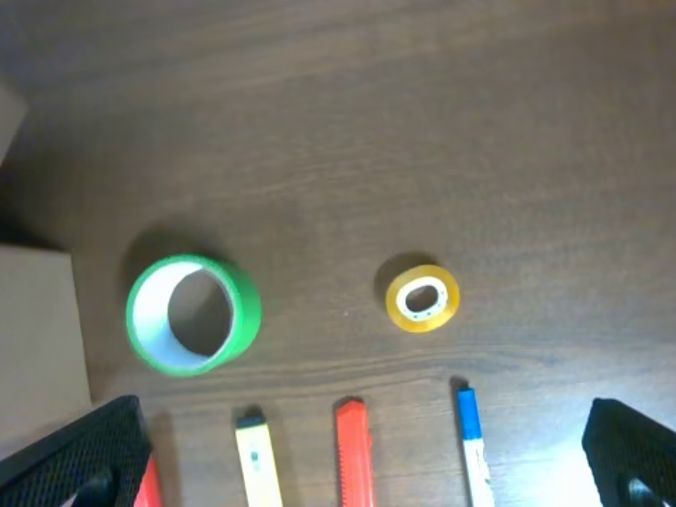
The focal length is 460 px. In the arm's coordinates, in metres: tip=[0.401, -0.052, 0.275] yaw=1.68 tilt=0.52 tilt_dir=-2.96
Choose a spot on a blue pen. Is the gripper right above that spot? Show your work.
Blue pen: at (472, 434)
Going straight down, the gripper lands at: (384, 325)
Error right in the picture ≈ 0.069 m
Error up in the picture ≈ -0.083 m
Picture right, in the arm's axes = (cos(yaw), sin(yaw)) = (cos(1.68), sin(1.68)) = (-0.109, 0.994)
Picture up, in the arm's axes = (-sin(yaw), cos(yaw)) = (-0.994, -0.109)
Move = error right × picture right + error up × picture up = 0.069 × (-0.109, 0.994) + (-0.083) × (-0.994, -0.109) = (0.075, 0.078) m
Target = tip + move = (0.401, -0.052) + (0.075, 0.078) = (0.476, 0.026) m
Distance to move = √(0.075² + 0.078²) = 0.108 m
Lined up (within 0.02 m)? 0.108 ≥ 0.02, so no
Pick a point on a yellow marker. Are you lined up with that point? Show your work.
Yellow marker: at (252, 434)
Going straight down, the gripper lands at: (384, 325)
Error right in the picture ≈ -0.104 m
Error up in the picture ≈ -0.087 m
Picture right, in the arm's axes = (cos(yaw), sin(yaw)) = (cos(1.68), sin(1.68)) = (-0.109, 0.994)
Picture up, in the arm's axes = (-sin(yaw), cos(yaw)) = (-0.994, -0.109)
Move = error right × picture right + error up × picture up = -0.104 × (-0.109, 0.994) + (-0.087) × (-0.994, -0.109) = (0.098, -0.094) m
Target = tip + move = (0.401, -0.052) + (0.098, -0.094) = (0.499, -0.146) m
Distance to move = √(0.098² + (-0.094)²) = 0.136 m
Lined up (within 0.02 m)? 0.136 ≥ 0.02, so no
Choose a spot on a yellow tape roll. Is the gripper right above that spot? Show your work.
Yellow tape roll: at (418, 321)
Going straight down, the gripper lands at: (384, 325)
Error right in the picture ≈ 0.027 m
Error up in the picture ≈ 0.004 m
Picture right, in the arm's axes = (cos(yaw), sin(yaw)) = (cos(1.68), sin(1.68)) = (-0.109, 0.994)
Picture up, in the arm's axes = (-sin(yaw), cos(yaw)) = (-0.994, -0.109)
Move = error right × picture right + error up × picture up = 0.027 × (-0.109, 0.994) + 0.004 × (-0.994, -0.109) = (-0.007, 0.026) m
Target = tip + move = (0.401, -0.052) + (-0.007, 0.026) = (0.394, -0.026) m
Distance to move = √((-0.007)² + 0.026²) = 0.027 m
Lined up (within 0.02 m)? 0.027 ≥ 0.02, so no
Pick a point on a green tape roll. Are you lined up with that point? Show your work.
Green tape roll: at (158, 347)
Going straight down, the gripper lands at: (384, 325)
Error right in the picture ≈ -0.175 m
Error up in the picture ≈ -0.017 m
Picture right, in the arm's axes = (cos(yaw), sin(yaw)) = (cos(1.68), sin(1.68)) = (-0.109, 0.994)
Picture up, in the arm's axes = (-sin(yaw), cos(yaw)) = (-0.994, -0.109)
Move = error right × picture right + error up × picture up = -0.175 × (-0.109, 0.994) + (-0.017) × (-0.994, -0.109) = (0.036, -0.172) m
Target = tip + move = (0.401, -0.052) + (0.036, -0.172) = (0.437, -0.224) m
Distance to move = √(0.036² + (-0.172)²) = 0.176 m
Lined up (within 0.02 m)? 0.176 ≥ 0.02, so no
